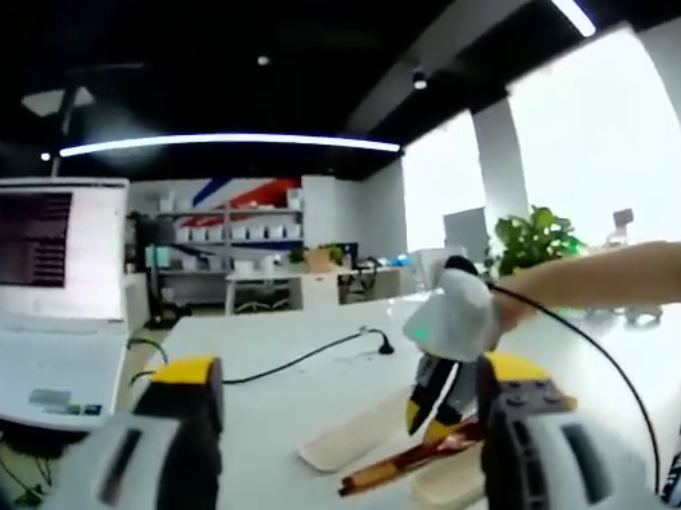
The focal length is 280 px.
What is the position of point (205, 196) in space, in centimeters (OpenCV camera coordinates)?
(-262.7, -110.1, 488.3)

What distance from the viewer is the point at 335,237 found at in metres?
5.48

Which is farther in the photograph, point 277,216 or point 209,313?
point 277,216

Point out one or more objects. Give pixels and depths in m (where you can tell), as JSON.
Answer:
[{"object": "laptop", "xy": [43, 275]}, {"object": "black cable", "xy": [303, 358]}, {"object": "utensils", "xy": [398, 462], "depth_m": 0.232}]

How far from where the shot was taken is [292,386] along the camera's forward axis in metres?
0.45

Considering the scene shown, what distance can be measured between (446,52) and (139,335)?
4601mm

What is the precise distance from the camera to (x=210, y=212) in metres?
4.73

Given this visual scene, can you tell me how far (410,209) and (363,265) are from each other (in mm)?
1779

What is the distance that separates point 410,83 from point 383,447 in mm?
3223

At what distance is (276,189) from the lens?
5.32m

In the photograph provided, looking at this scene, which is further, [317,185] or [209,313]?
[317,185]

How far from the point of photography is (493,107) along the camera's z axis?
253.8cm

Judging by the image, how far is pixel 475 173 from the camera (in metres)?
3.12

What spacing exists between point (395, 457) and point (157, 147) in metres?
5.22

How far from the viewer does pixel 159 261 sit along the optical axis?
3170 millimetres

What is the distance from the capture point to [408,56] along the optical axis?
81.95 inches

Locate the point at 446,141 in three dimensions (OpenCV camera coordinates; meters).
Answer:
(1.500, -1.604, 3.536)

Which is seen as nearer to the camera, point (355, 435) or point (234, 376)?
point (355, 435)
